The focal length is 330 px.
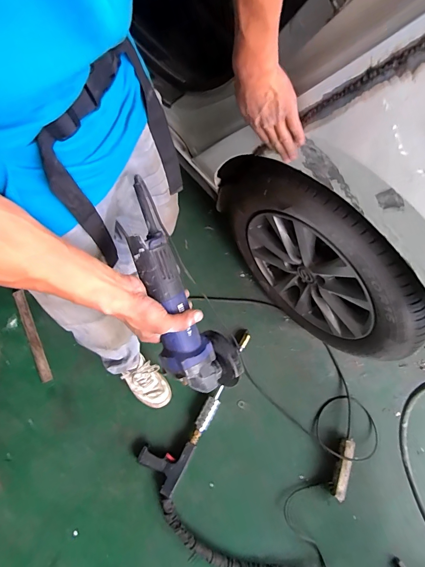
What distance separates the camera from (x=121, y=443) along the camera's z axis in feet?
3.635

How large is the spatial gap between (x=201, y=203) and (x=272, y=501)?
1.061 meters

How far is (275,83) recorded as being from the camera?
476 mm

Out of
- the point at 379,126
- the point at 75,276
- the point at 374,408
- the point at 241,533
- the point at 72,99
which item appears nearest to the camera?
the point at 72,99

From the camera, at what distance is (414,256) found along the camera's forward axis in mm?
531

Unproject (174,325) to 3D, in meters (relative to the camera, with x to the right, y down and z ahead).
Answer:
(-0.053, 0.059, 0.461)

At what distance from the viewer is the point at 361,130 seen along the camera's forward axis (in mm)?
474

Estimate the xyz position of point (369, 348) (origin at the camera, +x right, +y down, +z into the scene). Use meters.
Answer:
(0.418, 0.172, 0.890)

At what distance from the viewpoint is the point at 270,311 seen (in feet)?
4.097

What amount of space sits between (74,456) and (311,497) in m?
0.785

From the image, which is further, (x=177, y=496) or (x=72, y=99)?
(x=177, y=496)

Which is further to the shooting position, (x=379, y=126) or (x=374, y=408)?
(x=374, y=408)

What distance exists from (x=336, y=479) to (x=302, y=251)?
2.527 ft

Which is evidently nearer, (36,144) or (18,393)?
(36,144)

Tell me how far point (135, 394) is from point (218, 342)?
699 mm

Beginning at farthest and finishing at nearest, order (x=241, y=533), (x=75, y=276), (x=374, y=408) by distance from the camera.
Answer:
(x=374, y=408) > (x=241, y=533) > (x=75, y=276)

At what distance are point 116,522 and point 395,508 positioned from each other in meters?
0.900

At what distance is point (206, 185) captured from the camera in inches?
43.04

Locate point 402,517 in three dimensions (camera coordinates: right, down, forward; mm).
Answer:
(604, 745, 1065)

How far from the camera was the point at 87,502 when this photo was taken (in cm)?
109.7

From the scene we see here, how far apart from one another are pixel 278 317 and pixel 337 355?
0.813 ft

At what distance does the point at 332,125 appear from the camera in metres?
0.499

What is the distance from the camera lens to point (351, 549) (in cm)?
106.1
